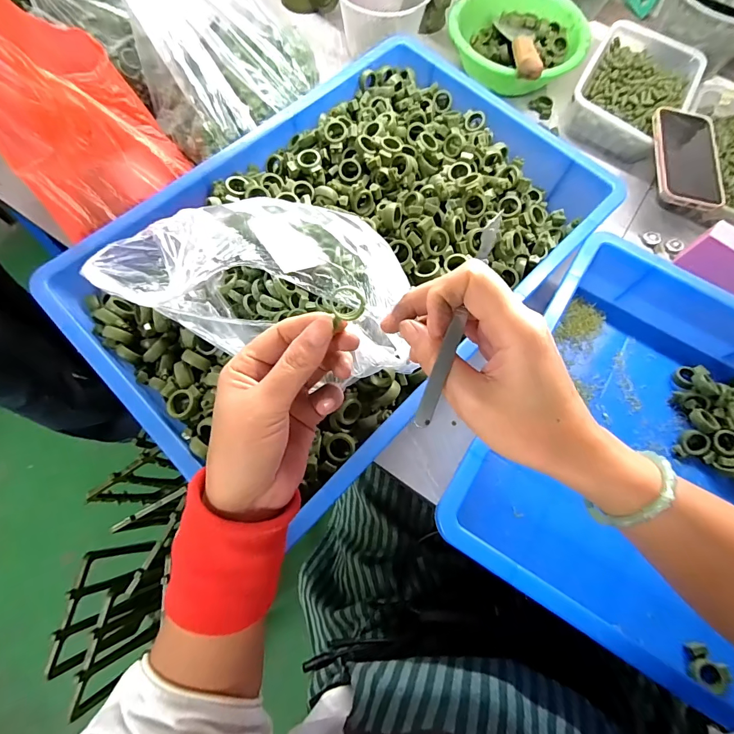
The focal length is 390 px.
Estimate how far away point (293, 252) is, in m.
0.269
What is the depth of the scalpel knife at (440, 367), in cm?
21.3
